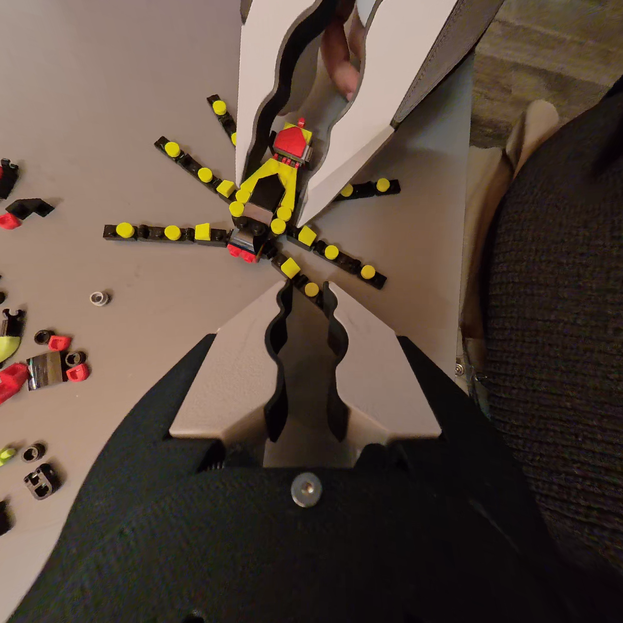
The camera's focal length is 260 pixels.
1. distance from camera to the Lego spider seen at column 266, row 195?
roughly 0.140 meters
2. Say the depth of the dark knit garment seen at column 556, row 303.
roughly 0.135 meters
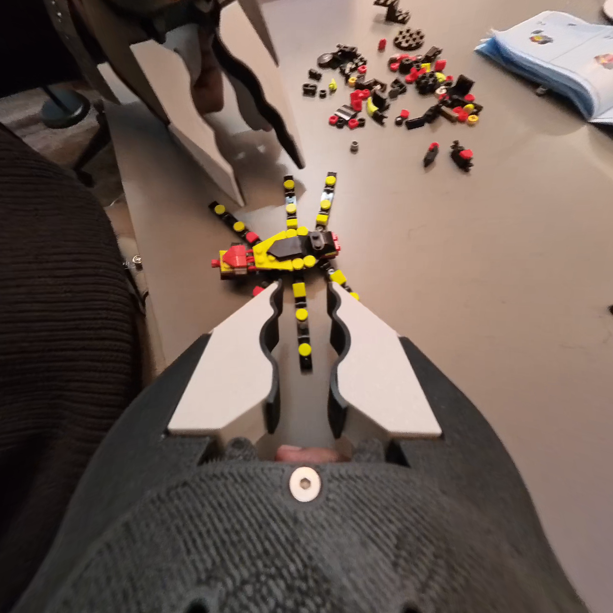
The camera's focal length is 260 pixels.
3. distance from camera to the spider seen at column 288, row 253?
roughly 0.173 meters
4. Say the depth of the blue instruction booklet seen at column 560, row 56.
roughly 0.233 meters
